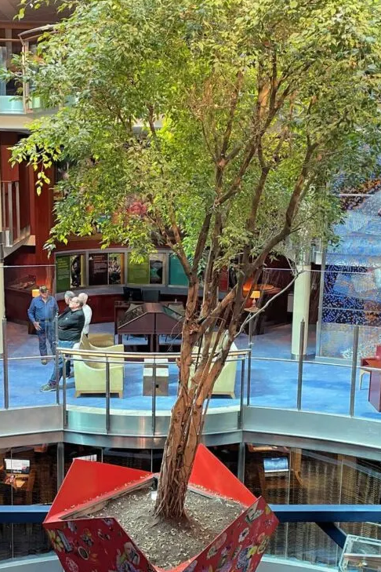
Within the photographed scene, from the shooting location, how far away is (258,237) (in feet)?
19.0

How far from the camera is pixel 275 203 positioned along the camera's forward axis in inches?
225

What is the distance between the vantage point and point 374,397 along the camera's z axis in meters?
8.02

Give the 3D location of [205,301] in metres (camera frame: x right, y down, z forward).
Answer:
(0.10, 0.10, 5.38)

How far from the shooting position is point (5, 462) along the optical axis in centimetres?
815

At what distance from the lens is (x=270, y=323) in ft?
27.5

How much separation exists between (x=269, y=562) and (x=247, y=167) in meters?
4.48

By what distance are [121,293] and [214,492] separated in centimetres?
936

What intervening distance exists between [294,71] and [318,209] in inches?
38.6

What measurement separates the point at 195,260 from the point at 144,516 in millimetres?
1838

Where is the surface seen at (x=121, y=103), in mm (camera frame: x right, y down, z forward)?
(-426, -1132, 5068)

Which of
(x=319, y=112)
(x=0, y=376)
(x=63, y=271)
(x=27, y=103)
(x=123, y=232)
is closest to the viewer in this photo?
(x=319, y=112)

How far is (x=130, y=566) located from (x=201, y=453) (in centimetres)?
186

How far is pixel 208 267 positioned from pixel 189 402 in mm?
928

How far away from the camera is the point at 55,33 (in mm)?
5520

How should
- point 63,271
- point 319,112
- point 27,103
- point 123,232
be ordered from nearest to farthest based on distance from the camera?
1. point 319,112
2. point 123,232
3. point 27,103
4. point 63,271

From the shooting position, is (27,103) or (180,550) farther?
(27,103)

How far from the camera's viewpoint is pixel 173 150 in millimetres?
5472

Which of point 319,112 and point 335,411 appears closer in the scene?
point 319,112

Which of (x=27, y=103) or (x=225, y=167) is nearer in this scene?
(x=225, y=167)

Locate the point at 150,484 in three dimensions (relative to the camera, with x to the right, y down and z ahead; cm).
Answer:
(-31, 154, 630)

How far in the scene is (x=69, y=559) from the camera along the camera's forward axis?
5.14 metres

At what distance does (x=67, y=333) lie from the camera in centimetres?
841
